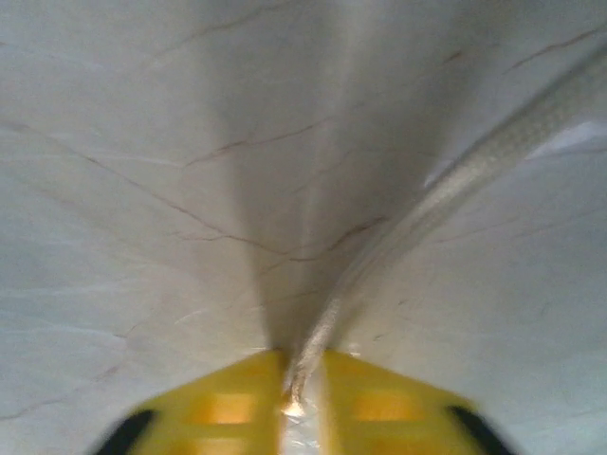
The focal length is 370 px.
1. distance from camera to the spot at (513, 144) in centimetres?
about 6.2cm
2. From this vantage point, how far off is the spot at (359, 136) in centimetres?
about 6.2cm
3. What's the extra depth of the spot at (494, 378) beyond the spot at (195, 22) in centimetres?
about 4.3cm
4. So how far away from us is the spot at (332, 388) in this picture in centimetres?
about 7.2cm
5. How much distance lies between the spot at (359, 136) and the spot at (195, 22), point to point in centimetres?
about 3.0cm
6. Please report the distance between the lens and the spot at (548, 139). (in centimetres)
about 6.2cm
